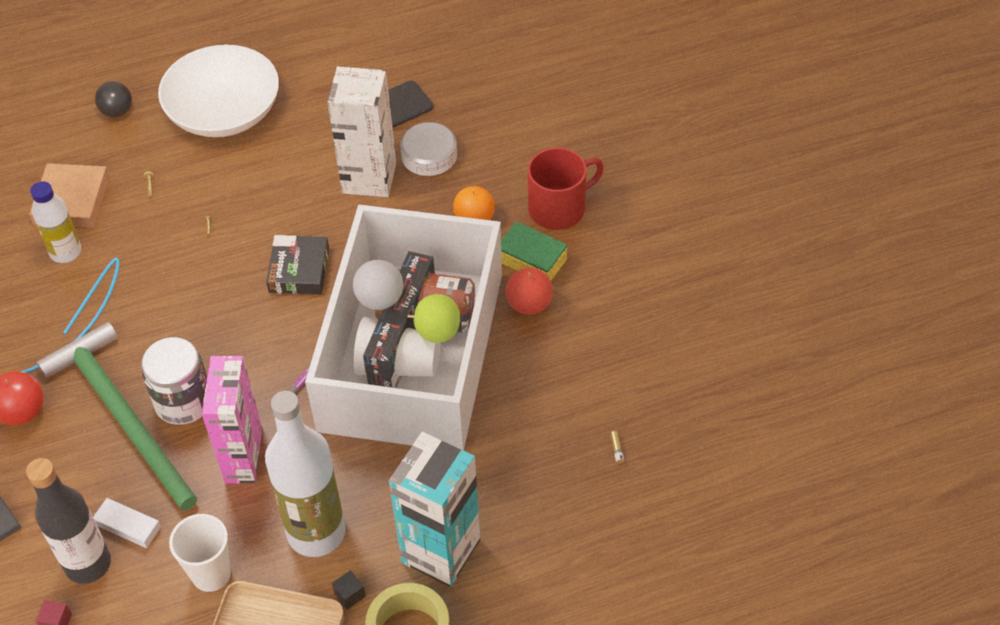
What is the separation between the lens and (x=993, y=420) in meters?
2.040

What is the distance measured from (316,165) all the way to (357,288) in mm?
374

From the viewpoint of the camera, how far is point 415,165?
2.300 m

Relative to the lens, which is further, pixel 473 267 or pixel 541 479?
pixel 473 267

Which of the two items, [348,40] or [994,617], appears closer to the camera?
[994,617]

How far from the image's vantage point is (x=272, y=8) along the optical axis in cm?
254.6

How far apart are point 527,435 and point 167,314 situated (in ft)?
1.803

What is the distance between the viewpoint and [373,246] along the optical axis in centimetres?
218.6

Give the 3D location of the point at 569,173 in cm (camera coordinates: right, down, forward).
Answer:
(10.2, -20.5, 226.5)

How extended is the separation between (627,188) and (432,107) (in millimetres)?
341

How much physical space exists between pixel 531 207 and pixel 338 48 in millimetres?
480

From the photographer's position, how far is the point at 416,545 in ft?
6.124

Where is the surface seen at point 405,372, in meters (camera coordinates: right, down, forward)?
(-0.127, 0.080, 2.056)

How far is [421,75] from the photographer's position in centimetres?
244.6

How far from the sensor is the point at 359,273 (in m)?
2.030

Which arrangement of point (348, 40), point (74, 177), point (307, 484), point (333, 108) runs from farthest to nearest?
point (348, 40)
point (74, 177)
point (333, 108)
point (307, 484)

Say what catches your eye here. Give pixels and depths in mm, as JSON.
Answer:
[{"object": "bottle", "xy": [304, 481], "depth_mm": 1792}, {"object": "cup", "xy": [201, 547], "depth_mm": 1919}]

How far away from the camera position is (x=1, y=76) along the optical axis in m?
2.465
